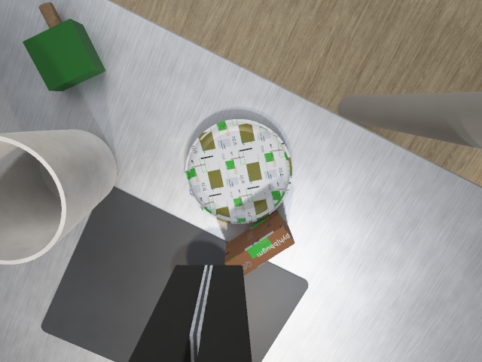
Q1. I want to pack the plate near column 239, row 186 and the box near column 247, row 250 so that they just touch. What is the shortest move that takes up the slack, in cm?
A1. 0.5 centimeters.

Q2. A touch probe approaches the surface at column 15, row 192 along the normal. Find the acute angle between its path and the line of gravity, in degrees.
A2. 87°.

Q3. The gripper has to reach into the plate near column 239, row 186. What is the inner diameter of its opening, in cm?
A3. 13.4 centimeters.

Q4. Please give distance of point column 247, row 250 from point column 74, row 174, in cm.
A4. 21.2 centimeters.

